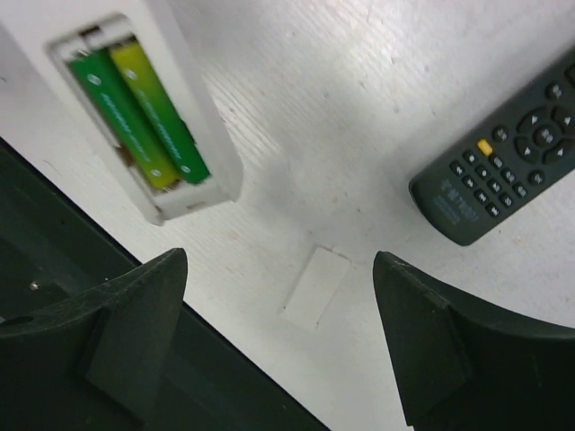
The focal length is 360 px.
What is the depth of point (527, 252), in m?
0.207
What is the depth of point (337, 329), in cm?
24.5
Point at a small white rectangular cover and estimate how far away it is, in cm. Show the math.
Position in the image: (316, 285)
Edges: (296, 278), (333, 298)
Span in pixels = sqrt((333 - 296)^2 + (298 - 278)^2) = 42 px
Real span ≈ 2.8 cm
Distance from the camera = focal length * real span / span in pixels = 360 * 2.8 / 42 = 24.0 cm
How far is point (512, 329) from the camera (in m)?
0.068
